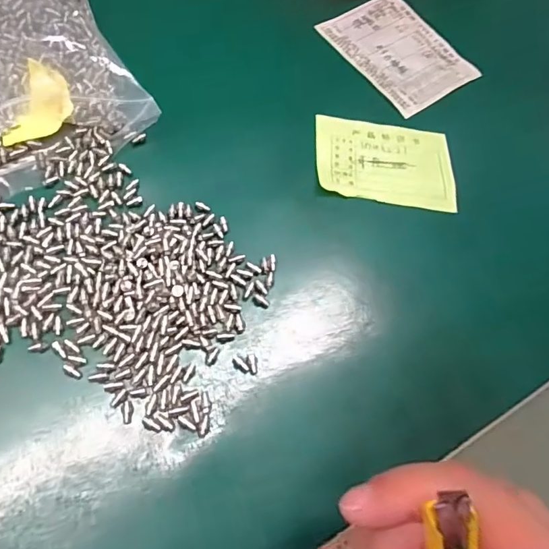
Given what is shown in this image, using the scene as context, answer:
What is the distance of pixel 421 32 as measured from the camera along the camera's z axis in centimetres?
38.2

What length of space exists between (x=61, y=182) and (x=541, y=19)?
1.914 ft

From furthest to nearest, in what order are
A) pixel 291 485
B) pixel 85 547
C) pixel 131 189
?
pixel 131 189 > pixel 291 485 > pixel 85 547

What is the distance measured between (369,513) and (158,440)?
0.108 metres

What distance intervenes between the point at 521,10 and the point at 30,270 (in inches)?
24.48

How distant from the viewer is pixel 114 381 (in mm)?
247

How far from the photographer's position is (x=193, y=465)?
0.245 m

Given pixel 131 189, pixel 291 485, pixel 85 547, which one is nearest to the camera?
pixel 85 547

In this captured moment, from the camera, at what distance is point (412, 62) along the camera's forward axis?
0.368 meters

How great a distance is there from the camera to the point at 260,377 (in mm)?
266

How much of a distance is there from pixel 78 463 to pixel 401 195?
0.244m

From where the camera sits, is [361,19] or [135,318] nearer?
[135,318]

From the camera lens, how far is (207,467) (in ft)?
0.806

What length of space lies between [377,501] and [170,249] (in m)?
0.158

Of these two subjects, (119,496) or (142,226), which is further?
(142,226)

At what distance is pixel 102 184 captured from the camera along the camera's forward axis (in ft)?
0.915

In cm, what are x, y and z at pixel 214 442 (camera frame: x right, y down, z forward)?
(-3.2, 8.0, 25.1)

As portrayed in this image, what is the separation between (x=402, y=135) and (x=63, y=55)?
0.823ft

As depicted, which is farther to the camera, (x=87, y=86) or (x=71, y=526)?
(x=87, y=86)

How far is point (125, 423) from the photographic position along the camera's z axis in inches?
9.66

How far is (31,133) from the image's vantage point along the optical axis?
0.906 feet

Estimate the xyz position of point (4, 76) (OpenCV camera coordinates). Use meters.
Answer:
(-0.185, -0.135, 0.283)

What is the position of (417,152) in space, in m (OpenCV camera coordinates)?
(0.100, -0.089, 0.336)
